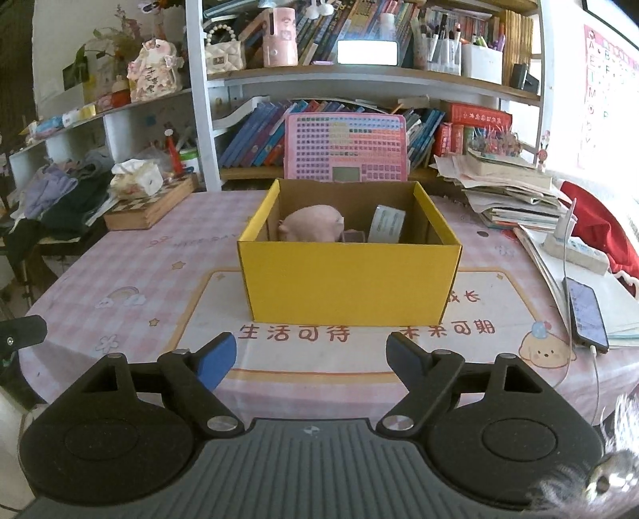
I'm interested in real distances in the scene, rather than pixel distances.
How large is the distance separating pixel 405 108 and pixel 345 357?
752 millimetres

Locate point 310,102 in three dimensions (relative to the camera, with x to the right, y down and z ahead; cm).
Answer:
(0.5, -44.5, 73.1)

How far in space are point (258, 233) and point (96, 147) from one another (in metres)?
1.24

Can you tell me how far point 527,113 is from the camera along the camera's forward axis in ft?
2.45

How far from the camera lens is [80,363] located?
324 mm

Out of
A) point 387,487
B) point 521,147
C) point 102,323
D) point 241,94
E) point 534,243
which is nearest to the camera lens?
point 387,487

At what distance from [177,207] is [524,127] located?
1163mm

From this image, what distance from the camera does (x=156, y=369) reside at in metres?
0.08

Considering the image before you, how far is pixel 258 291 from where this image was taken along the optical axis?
344mm

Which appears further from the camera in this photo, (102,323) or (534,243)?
(534,243)

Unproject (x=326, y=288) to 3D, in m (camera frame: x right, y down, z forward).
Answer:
(0.019, 0.025, 0.330)

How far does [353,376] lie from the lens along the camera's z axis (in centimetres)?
30.2

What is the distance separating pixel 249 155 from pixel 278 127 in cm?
12.0

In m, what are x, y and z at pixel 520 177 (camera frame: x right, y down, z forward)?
(0.497, -0.206, 0.548)

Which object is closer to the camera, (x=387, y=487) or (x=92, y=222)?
(x=387, y=487)

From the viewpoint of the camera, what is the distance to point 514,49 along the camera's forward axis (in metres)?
0.51

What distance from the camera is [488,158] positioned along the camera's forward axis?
60.0cm

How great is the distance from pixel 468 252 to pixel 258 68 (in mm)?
648

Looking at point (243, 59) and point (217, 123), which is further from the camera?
point (217, 123)

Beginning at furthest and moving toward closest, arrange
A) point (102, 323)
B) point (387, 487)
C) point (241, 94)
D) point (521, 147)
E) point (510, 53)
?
point (241, 94)
point (521, 147)
point (510, 53)
point (102, 323)
point (387, 487)

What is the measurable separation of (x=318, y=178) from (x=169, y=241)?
39.8 cm

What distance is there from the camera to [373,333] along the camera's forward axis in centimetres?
35.0

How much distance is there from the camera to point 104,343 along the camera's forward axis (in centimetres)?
33.6
